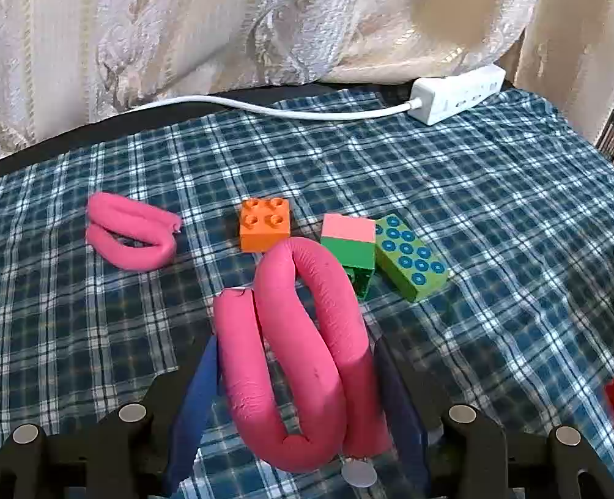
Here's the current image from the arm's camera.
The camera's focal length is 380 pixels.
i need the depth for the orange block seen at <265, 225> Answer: Its depth is about 23.3 cm.
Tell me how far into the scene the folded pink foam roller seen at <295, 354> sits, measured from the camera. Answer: 10.4 cm.
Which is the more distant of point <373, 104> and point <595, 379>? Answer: My answer is point <373, 104>.
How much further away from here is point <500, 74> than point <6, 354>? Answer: Around 23.6 cm deeper.
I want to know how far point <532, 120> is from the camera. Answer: I'd say 41.0 cm.
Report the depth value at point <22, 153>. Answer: It's about 30.8 cm away.
